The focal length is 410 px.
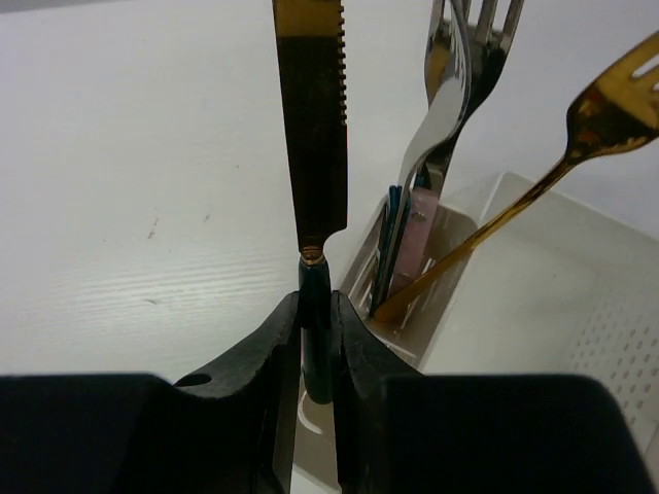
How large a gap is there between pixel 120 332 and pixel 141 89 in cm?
18.9

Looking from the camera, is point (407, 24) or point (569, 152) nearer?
point (569, 152)

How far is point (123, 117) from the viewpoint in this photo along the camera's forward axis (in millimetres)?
315

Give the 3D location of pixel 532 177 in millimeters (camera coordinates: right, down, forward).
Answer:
(150, -54, 302)

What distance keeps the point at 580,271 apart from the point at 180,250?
29.1 centimetres

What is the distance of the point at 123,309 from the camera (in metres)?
0.304

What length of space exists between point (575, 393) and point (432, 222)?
0.141m

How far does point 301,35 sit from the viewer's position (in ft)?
0.302

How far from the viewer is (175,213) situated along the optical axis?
308mm

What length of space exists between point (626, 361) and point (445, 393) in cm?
24.9

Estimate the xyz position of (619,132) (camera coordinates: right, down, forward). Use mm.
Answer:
(77, -32, 108)

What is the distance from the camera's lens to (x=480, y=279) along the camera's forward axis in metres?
0.293

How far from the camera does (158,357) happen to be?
0.987 feet

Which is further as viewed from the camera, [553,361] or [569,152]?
[553,361]

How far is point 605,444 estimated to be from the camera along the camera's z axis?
0.030 metres

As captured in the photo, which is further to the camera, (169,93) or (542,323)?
(169,93)

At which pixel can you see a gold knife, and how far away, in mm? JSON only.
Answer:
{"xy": [310, 124], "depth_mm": 105}

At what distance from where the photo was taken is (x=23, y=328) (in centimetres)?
30.5
